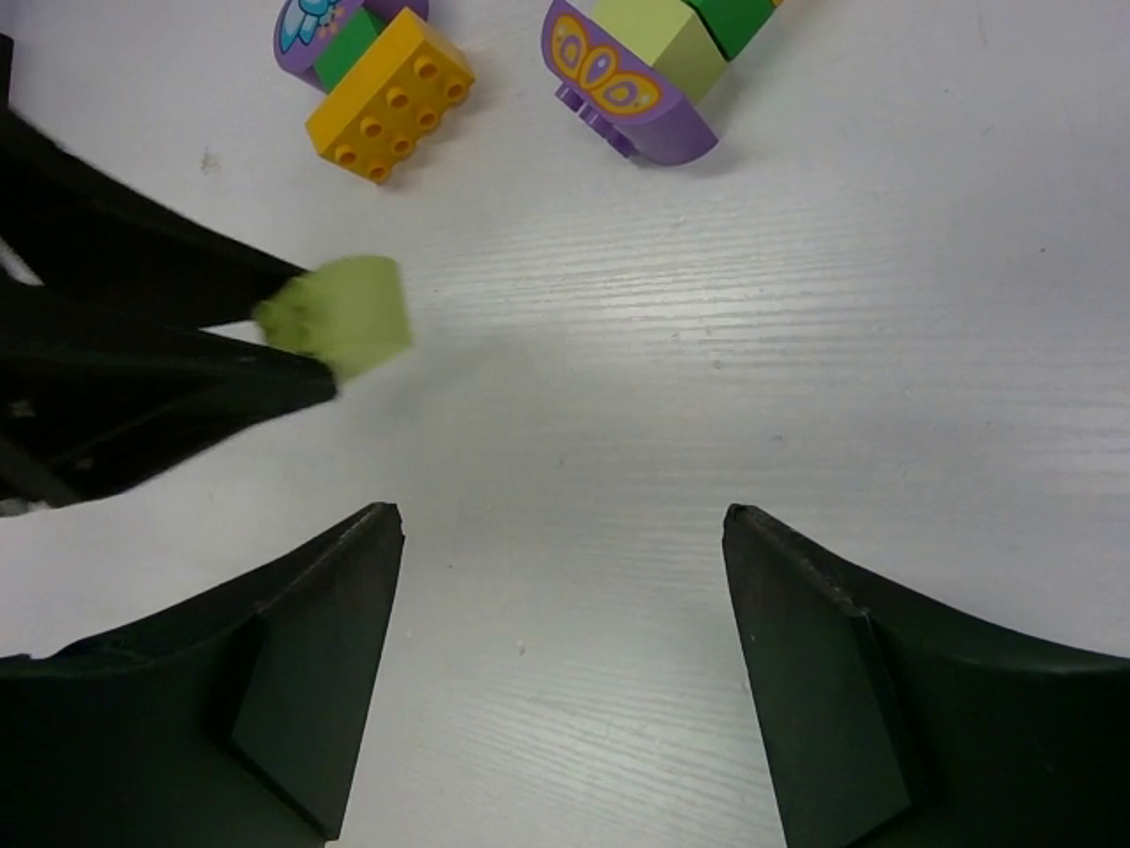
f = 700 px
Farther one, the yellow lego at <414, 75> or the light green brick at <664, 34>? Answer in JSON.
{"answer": "yellow lego"}
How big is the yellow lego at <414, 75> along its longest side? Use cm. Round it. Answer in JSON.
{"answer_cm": 6}
